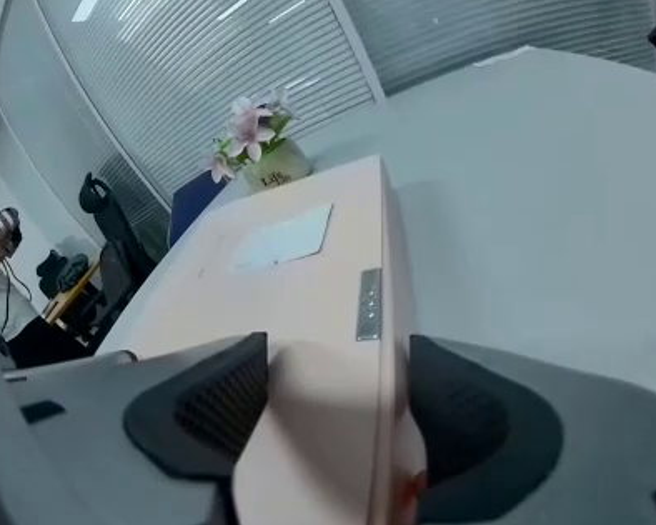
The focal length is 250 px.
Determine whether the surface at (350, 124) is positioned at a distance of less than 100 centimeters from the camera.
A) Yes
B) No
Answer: A
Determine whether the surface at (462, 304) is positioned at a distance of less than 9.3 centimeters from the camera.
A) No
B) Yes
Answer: A
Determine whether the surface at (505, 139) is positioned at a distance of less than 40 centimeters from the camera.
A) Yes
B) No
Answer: A
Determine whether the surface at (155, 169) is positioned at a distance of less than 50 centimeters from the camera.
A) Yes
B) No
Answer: B
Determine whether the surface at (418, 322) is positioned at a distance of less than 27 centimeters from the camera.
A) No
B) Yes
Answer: B
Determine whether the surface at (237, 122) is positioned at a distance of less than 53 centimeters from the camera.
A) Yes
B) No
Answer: A
